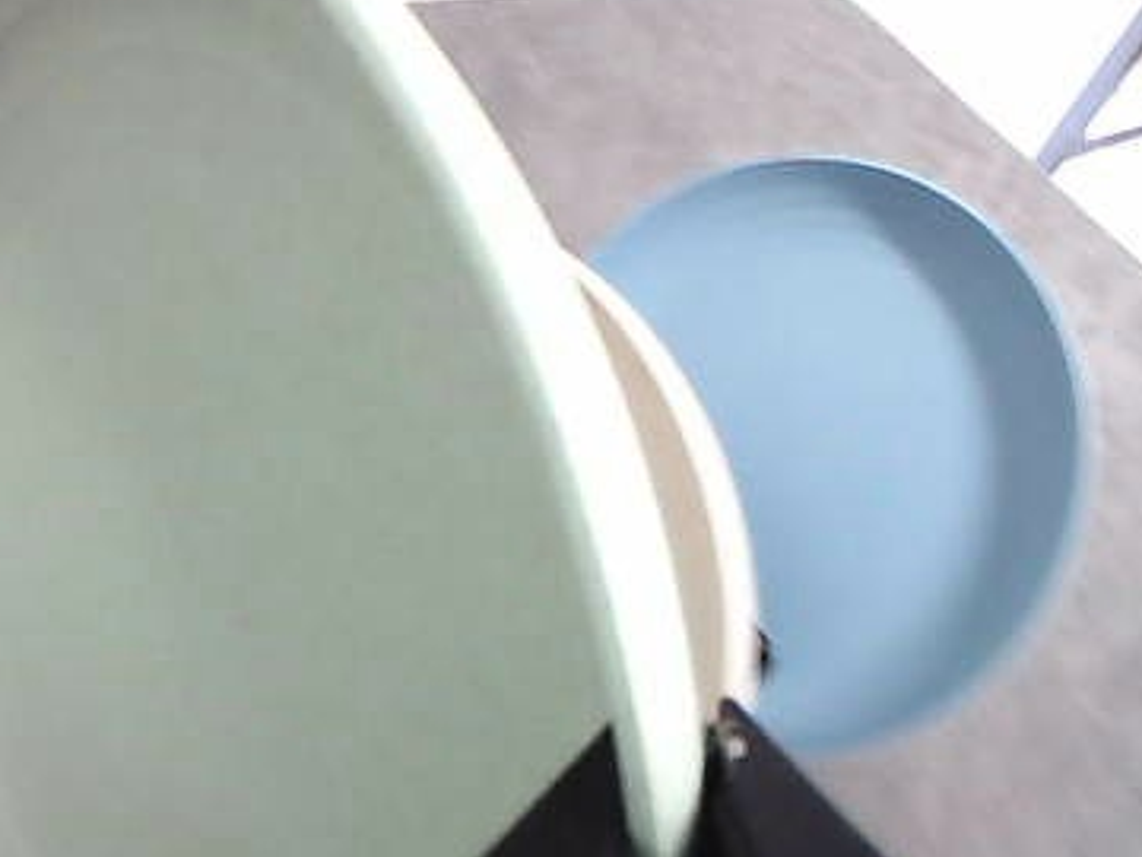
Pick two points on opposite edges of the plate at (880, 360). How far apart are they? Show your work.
True span ≈ 17.9 cm
Opposite edges: (781, 161), (970, 683)
Apparent span = √((970 − 781)² + (683 − 161)²) = 555 px
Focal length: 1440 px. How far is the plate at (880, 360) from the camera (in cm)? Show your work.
Depth = focal length × true span / apparent span = 1440 × 17.9 / 555 = 46.4 cm
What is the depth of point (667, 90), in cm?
81.7
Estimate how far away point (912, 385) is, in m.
0.47
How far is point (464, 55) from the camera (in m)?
0.75
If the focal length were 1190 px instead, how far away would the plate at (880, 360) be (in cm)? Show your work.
Depth = focal length × true span / apparent span = 1190 × 17.9 / 555 = 38.4 cm
